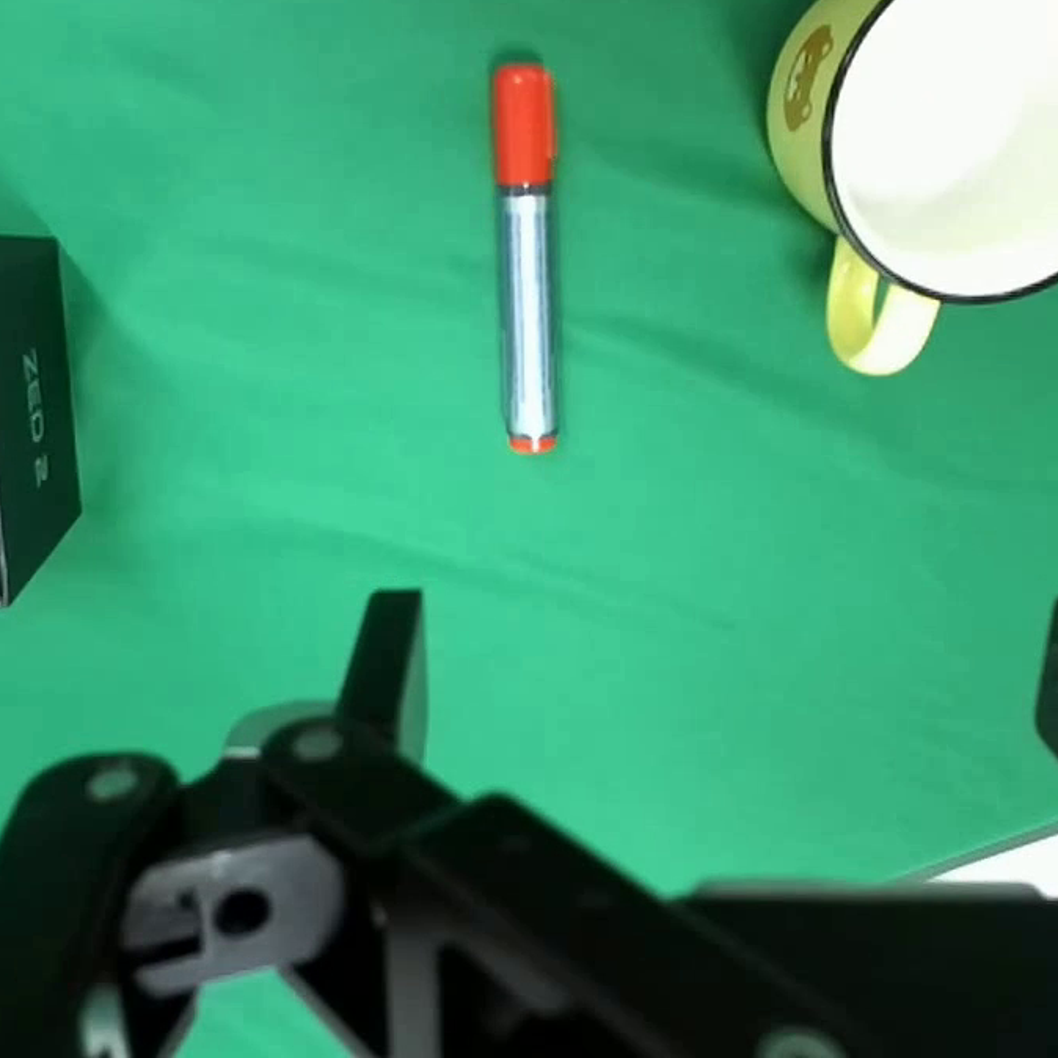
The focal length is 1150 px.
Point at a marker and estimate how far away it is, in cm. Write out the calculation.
Pixel: (523, 87)
Opposite edges: (522, 64), (535, 452)
Size in the image = sqrt((535 - 522)^2 + (452 - 64)^2) = 388 px
True size ≈ 12.8 cm
Distance from the camera = focal length * true size / size in the image = 1150 * 12.8 / 388 = 37.9 cm
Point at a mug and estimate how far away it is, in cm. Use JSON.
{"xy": [977, 82], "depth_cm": 37.3}
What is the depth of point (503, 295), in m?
0.390
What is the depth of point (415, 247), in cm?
39.2
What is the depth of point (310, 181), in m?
0.380
